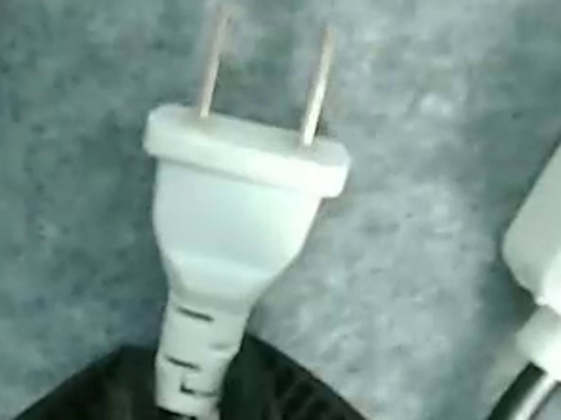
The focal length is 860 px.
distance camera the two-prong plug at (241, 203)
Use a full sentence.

From where the picture was taken, the two-prong plug at (241, 203) is about 0.102 m away.

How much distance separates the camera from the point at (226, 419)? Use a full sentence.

Relative to the camera, the point at (226, 419) sits at a depth of 0.112 m.

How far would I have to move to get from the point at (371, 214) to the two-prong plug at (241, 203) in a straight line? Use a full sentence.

The direct distance between the point at (371, 214) and the two-prong plug at (241, 203) works out to 0.026 m.

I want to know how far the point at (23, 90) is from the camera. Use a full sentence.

The camera's distance to the point at (23, 90) comes out to 0.113 m.

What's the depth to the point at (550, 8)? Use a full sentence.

The point at (550, 8) has a depth from the camera of 0.113 m.

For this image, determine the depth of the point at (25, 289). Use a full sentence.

The distance between the lens and the point at (25, 289) is 0.122 m.

